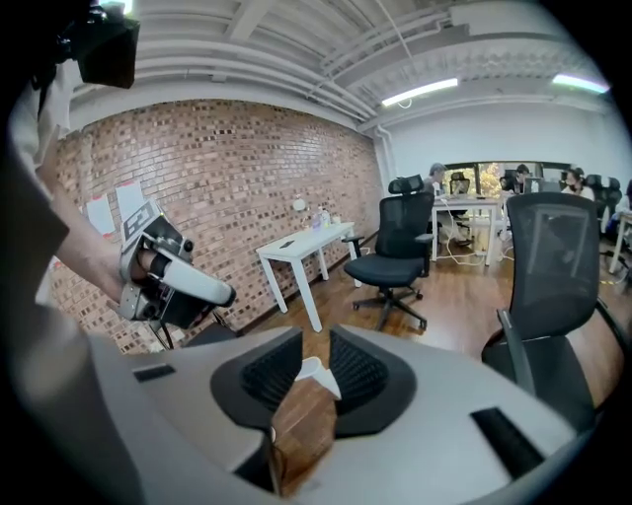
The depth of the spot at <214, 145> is 3.4 ft.
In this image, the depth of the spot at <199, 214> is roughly 3.4 ft.
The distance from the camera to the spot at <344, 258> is 8.0 ft.
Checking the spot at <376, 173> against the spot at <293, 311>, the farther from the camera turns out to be the spot at <376, 173>.
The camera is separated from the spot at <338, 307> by 4.8 ft.
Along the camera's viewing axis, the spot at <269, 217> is 4.9 ft out.
